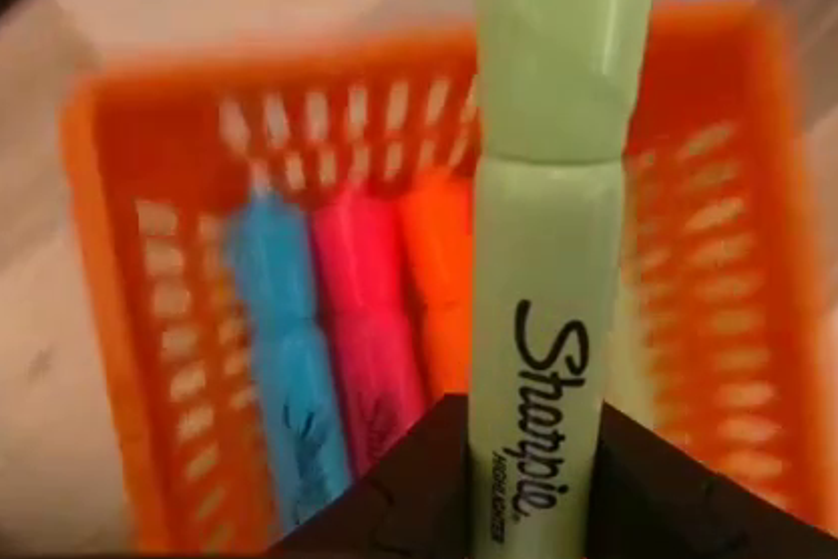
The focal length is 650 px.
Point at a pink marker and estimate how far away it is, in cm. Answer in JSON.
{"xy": [354, 224], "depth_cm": 13.7}
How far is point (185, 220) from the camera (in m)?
0.132
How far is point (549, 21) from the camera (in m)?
0.062
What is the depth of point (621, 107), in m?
0.066
